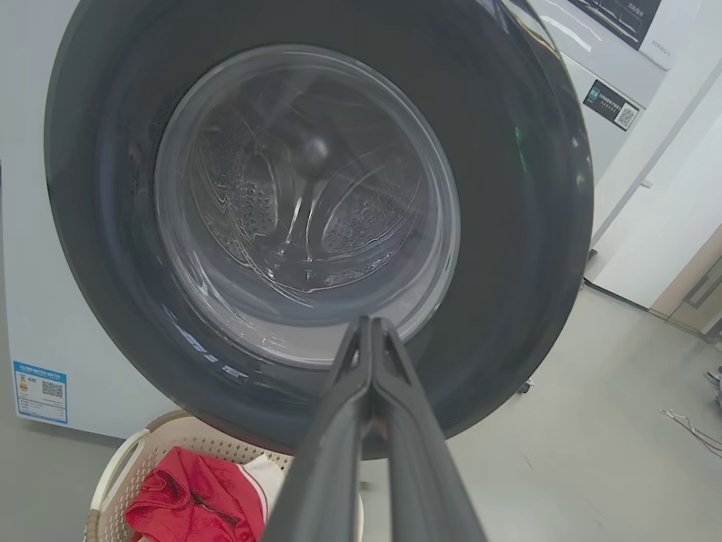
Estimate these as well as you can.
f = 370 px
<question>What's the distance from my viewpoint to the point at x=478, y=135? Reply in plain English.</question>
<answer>The point at x=478, y=135 sits about 291 mm away.</answer>
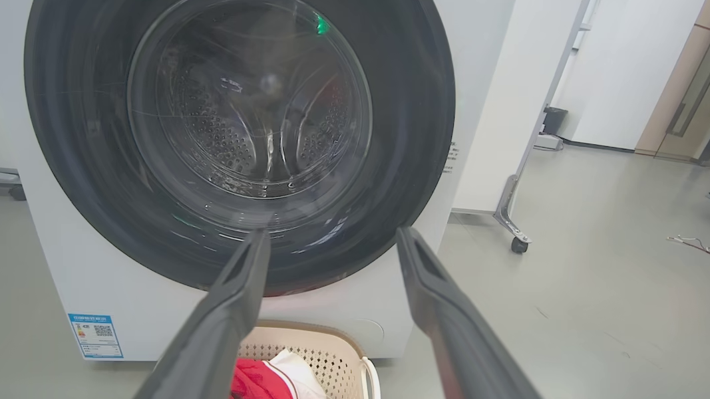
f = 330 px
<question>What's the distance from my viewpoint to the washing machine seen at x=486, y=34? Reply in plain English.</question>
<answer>The washing machine seen at x=486, y=34 sits about 403 mm away.</answer>
